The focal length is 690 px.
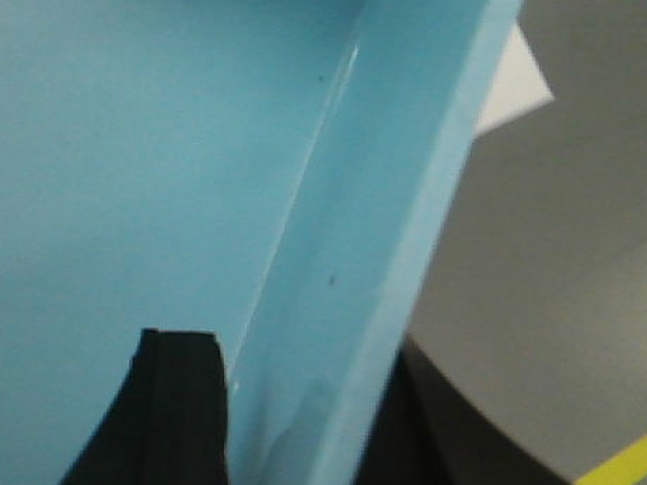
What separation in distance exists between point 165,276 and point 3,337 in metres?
0.05

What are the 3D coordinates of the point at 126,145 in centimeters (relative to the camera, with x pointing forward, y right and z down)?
(19.2, -5.6, -2.8)

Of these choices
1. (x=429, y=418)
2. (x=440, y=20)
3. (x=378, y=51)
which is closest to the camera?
(x=429, y=418)

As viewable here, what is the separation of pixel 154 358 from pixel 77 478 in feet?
0.09

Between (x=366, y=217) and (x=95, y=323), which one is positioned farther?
(x=95, y=323)

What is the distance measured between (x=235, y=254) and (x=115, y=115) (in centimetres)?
5.2

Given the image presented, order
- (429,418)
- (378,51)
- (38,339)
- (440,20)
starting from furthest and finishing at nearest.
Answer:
(38,339) → (378,51) → (440,20) → (429,418)

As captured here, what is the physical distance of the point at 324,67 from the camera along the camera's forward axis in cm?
19.5

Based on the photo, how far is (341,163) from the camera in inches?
6.48

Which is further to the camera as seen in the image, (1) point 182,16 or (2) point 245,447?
(1) point 182,16

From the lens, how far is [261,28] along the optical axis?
19.5 cm

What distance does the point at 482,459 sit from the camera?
8.0 cm

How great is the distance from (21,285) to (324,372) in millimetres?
117

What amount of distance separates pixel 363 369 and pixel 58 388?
0.423ft

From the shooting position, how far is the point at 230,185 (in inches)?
7.66

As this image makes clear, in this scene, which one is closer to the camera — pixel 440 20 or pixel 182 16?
pixel 440 20

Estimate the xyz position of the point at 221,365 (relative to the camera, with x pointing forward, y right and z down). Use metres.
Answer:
(0.105, -0.015, 0.018)

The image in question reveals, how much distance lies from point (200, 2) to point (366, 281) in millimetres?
119

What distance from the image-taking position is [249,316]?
0.640 ft

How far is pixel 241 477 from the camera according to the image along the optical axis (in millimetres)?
135

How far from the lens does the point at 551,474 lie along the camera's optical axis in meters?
0.08

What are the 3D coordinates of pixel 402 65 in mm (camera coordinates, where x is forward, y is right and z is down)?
(144, 17, -37)

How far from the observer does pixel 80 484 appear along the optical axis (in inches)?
3.01
